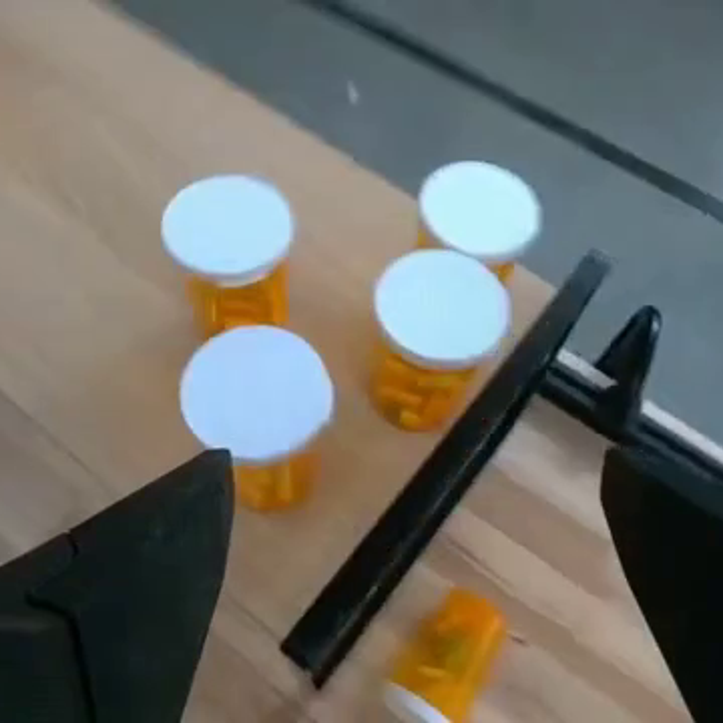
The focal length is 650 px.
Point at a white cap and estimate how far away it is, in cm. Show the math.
Pixel: (258, 392)
Opposite edges: (181, 394), (332, 394)
Size in pixels = 332 − 181 = 151 px
True size ≈ 4.5 cm
Distance from the camera = focal length × true size / size in pixels = 650 × 4.5 / 151 = 19.4 cm
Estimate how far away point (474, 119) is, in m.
1.619
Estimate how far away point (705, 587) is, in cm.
7.9
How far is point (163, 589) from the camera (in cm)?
7.7
